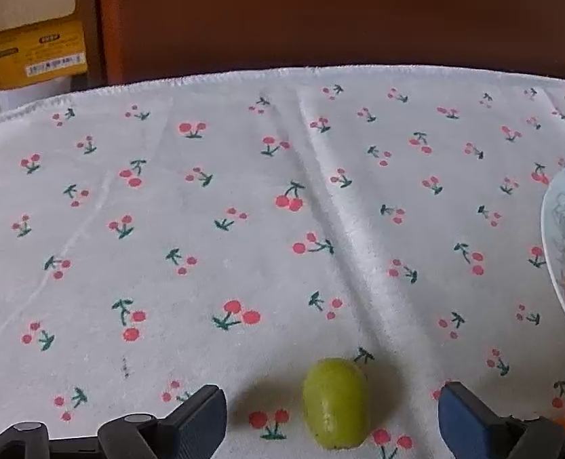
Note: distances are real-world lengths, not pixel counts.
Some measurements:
What's the distance between the point at (262, 175) and the point at (4, 207)? Tell me briefly. -> About 5.1 inches, straight-line.
What's the distance between the point at (503, 196) and the point at (482, 408)? Tell me briefly. -> About 6.9 inches, straight-line.
What's the distance between the point at (435, 390) and the point at (122, 405)? Tell me briefly. -> About 4.7 inches, straight-line.
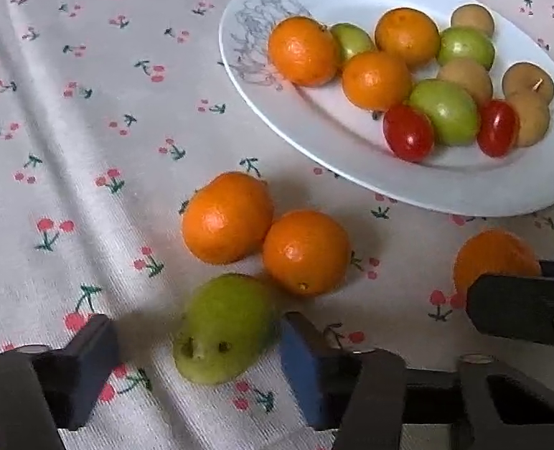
What's the distance between the point at (514, 244) and the point at (225, 80)? Tell me briefly. -> About 6.1 inches, straight-line.
What's the distance between the point at (181, 118) and the point at (503, 221)? Tell me briefly. -> About 6.0 inches, straight-line.
What's the distance between the point at (139, 126) and the point at (485, 52)? Tell me briefly. -> About 7.2 inches, straight-line.
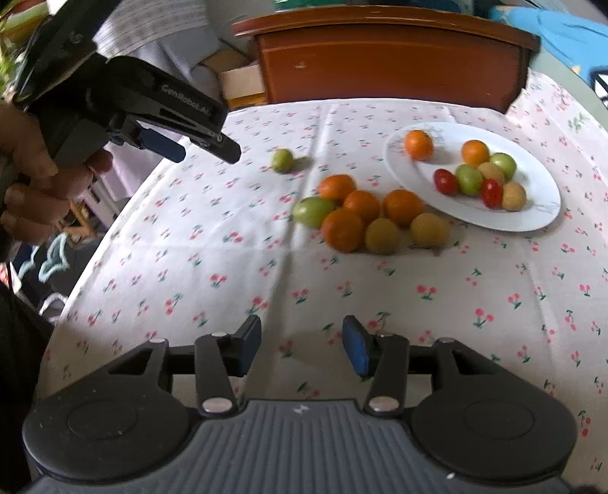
What's the distance between the point at (85, 100) and the point at (400, 473)? Tell me briefly. -> About 7.7 inches, straight-line.
What's the distance between the point at (271, 231) and the point at (464, 222)? Tell me briefly. -> About 6.7 inches, straight-line.
What's the distance between the point at (483, 100) and the point at (171, 189)? Tell me briefly. -> About 19.9 inches, straight-line.
